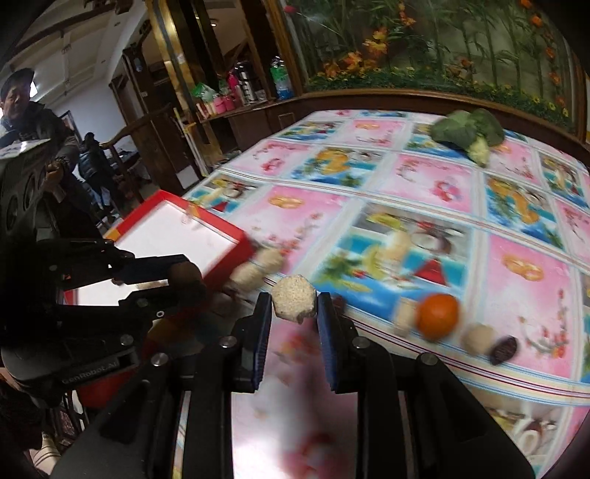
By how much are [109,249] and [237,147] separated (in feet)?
7.06

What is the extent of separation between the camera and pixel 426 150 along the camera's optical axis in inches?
12.29

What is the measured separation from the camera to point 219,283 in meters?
0.20

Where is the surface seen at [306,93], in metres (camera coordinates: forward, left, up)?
(1.222, -0.088, 0.956)

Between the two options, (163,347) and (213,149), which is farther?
(213,149)

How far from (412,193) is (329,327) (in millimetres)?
218

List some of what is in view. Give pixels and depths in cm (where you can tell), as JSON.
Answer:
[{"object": "dark date", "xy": [503, 349]}, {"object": "pale rough chunk", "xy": [294, 305], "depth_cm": 11.6}, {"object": "pale ball", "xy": [478, 338]}, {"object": "leafy green vegetable", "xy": [470, 133], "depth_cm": 23.7}]

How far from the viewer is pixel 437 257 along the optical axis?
0.551 ft

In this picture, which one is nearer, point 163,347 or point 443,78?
point 163,347

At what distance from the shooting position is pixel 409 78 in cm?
83.8

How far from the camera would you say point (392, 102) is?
36.50 inches

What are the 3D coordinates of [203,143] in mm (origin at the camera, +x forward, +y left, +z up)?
(1994, 891, 992)

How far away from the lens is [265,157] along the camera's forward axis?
0.42 metres

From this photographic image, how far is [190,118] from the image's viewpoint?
182.3cm

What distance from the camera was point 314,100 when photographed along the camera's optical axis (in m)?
1.18

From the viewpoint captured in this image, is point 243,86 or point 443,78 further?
point 243,86

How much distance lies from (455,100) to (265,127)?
46.05 inches

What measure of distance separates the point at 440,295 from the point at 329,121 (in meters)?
0.51
